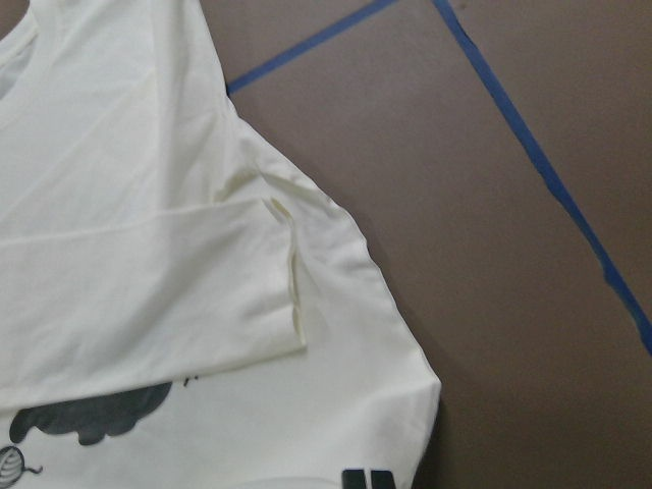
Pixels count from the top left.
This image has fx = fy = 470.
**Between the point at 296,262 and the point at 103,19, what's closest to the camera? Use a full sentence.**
Looking at the point at 296,262 and the point at 103,19, the camera sits closer to the point at 296,262.

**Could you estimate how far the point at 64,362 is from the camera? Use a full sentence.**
The range from the camera to the point at 64,362 is 36.5 centimetres.

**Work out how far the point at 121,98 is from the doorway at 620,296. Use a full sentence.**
This image doesn't seem to have a doorway in it.

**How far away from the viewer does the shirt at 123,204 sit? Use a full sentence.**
Looking through the camera, the shirt at 123,204 is about 37.7 centimetres away.

